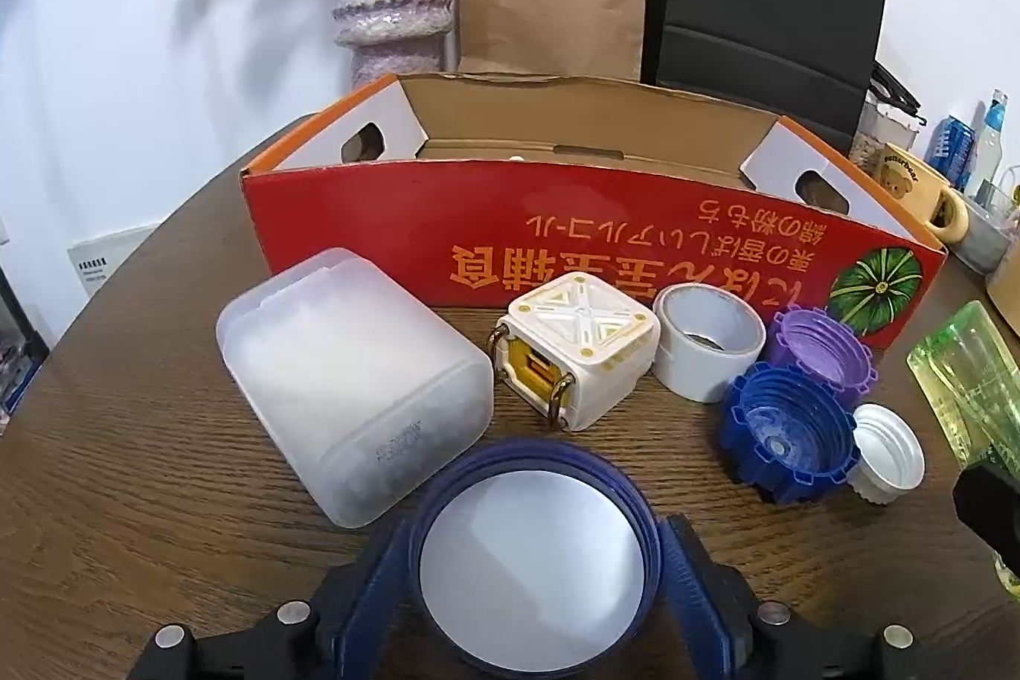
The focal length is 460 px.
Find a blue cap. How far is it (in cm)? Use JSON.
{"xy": [788, 436], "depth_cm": 15.1}
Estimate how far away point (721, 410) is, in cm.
16.5
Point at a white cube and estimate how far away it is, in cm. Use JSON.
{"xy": [577, 344], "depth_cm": 13.7}
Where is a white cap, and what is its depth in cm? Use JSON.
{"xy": [884, 451], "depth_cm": 14.0}
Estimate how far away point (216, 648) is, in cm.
6.2
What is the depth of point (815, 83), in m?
0.335
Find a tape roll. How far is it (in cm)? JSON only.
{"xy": [707, 361], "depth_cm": 15.3}
